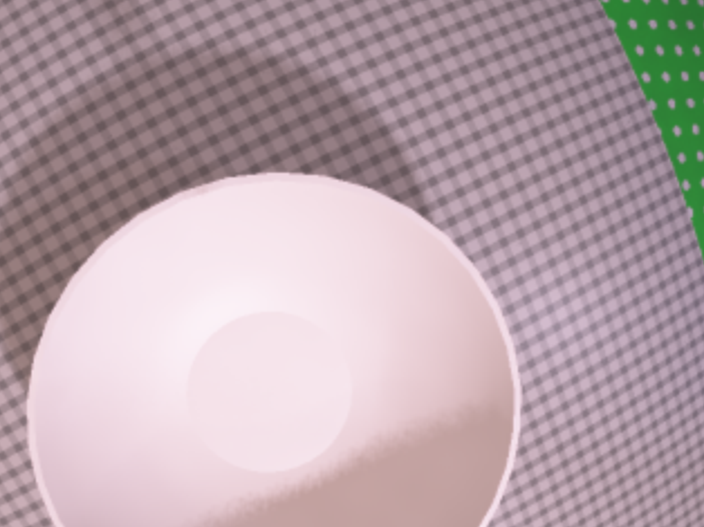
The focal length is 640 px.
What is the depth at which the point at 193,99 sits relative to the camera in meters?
0.281

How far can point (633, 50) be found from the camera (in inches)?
12.78

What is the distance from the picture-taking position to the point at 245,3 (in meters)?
0.283

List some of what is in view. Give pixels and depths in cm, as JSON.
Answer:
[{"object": "bowl", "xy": [272, 407], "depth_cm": 29.1}]

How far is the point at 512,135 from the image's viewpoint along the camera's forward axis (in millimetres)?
312

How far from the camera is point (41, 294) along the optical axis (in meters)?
0.271

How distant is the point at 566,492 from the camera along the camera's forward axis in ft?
1.084
